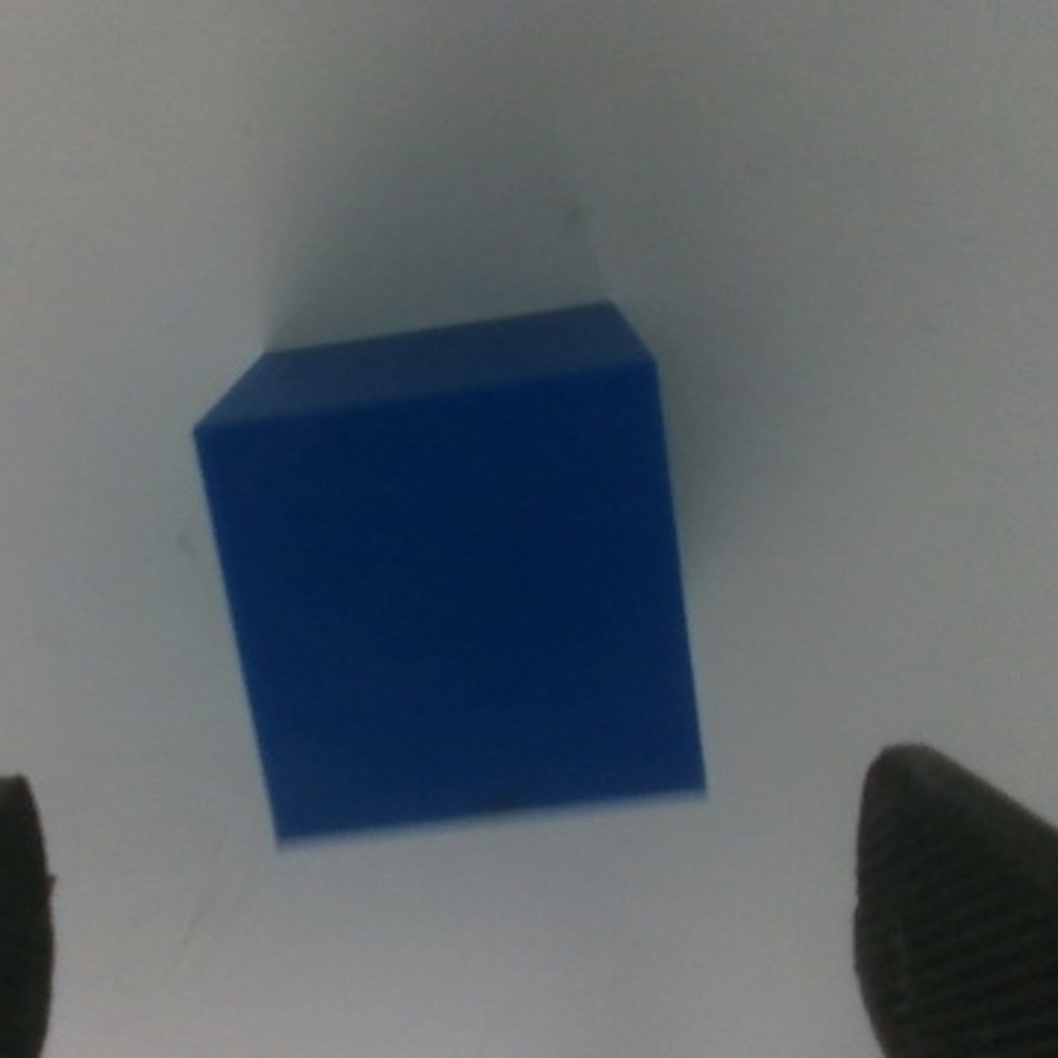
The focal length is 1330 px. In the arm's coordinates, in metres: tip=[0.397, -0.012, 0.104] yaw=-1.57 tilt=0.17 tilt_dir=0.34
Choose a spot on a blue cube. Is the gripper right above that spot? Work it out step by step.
Blue cube: at (451, 574)
Where the gripper would land: (481, 728)
Error right in the image: about -0.003 m
Error up in the image: about 0.018 m
Image right, in the arm's axes = (cos(yaw), sin(yaw)) = (cos(-1.57), sin(-1.57)) = (0.001, -1.000)
Image up, in the arm's axes = (-sin(yaw), cos(yaw)) = (1.000, 0.001)
Move = error right * image right + error up * image up = -0.003 * (0.001, -1.000) + 0.018 * (1.000, 0.001) = (0.018, 0.003) m
New position = tip + move = (0.397, -0.012) + (0.018, 0.003) = (0.415, -0.009) m
Length of the move = sqrt(0.018^2 + 0.003^2) = 0.018 m
Lined up (within 0.02 m)? 0.018 < 0.02, so yes
